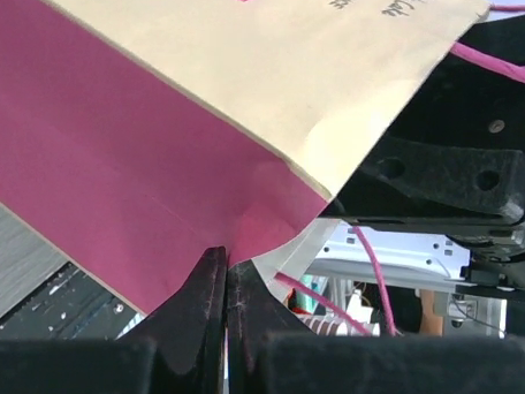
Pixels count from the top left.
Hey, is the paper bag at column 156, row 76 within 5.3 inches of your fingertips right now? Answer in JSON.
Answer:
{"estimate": true}
